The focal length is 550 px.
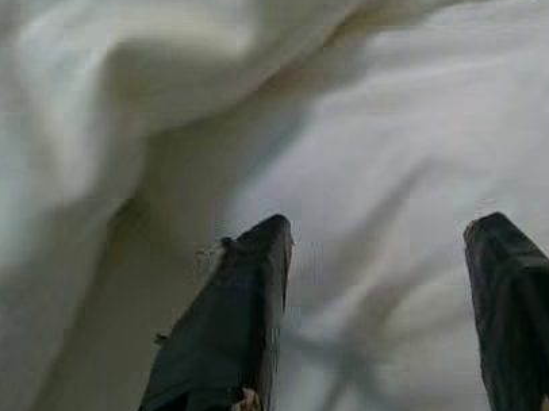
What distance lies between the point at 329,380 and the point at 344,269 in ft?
0.121

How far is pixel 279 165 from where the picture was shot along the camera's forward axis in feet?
0.569

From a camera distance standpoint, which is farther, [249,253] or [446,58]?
[446,58]

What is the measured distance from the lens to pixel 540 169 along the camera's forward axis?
0.174 metres

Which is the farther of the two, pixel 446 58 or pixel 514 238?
pixel 446 58

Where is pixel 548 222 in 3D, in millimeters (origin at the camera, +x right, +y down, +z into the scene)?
(87, 5, 168)

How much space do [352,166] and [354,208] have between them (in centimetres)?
1.4

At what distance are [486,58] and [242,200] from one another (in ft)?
0.350

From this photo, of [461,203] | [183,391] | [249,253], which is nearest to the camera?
[183,391]

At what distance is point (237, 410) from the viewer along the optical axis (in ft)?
0.228

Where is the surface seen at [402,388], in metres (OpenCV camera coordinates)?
(0.039, 0.056, 0.170)

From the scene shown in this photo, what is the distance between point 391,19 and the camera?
8.25 inches

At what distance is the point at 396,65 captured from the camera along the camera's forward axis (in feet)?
0.641

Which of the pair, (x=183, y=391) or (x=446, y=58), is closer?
(x=183, y=391)

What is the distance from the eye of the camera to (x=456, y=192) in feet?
0.564

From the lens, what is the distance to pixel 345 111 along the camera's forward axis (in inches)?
7.35

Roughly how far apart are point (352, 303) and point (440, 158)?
0.055 meters

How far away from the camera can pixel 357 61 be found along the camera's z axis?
196mm

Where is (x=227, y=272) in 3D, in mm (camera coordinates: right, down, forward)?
(-7, 10, 87)

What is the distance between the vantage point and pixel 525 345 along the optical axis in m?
0.076

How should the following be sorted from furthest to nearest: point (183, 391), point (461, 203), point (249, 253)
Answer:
point (461, 203)
point (249, 253)
point (183, 391)

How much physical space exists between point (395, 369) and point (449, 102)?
0.304ft

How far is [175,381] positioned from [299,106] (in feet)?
0.403
